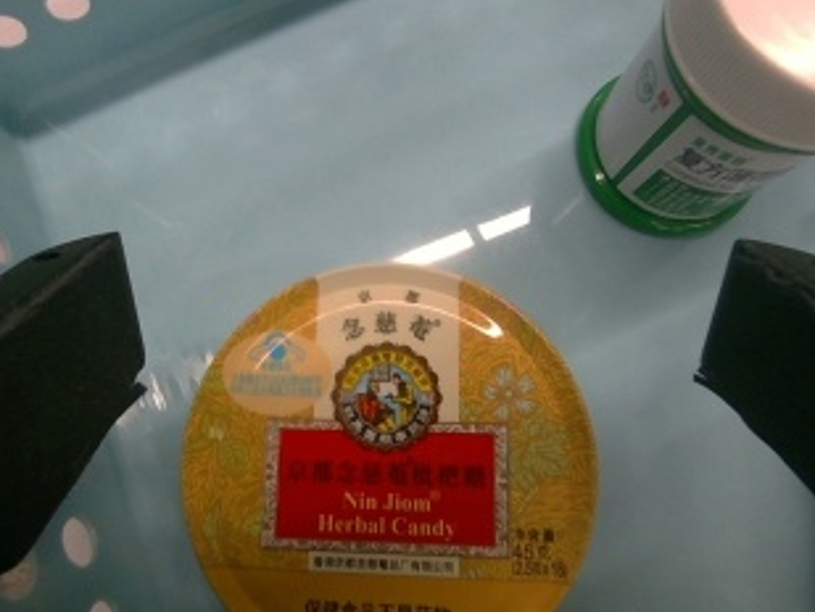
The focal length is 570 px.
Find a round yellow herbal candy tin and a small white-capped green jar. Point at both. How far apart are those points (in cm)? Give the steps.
Round yellow herbal candy tin: at (389, 462), depth ≈ 9.5 cm
Small white-capped green jar: at (771, 77), depth ≈ 7.3 cm
Difference in the image plane ≈ 7.4 cm
Depth difference = 9.5 - 7.3 = 2.2 cm
Straight-line distance = √(difference in the image plane² + depth difference²) = √(7.4² + 2.2²) = 7.7 cm
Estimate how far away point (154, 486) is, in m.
0.120
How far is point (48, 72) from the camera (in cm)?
13.2
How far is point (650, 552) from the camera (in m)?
0.112
